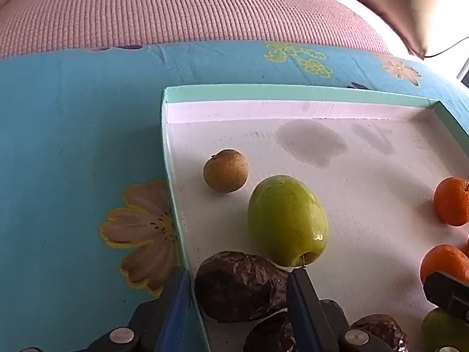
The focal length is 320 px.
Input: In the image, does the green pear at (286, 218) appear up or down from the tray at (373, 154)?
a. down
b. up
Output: a
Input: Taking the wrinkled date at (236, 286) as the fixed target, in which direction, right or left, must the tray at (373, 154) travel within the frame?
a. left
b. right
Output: a
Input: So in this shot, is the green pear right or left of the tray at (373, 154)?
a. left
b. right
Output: a
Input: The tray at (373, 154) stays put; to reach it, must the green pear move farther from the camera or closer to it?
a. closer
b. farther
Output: b
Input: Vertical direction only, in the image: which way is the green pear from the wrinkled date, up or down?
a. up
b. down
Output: a
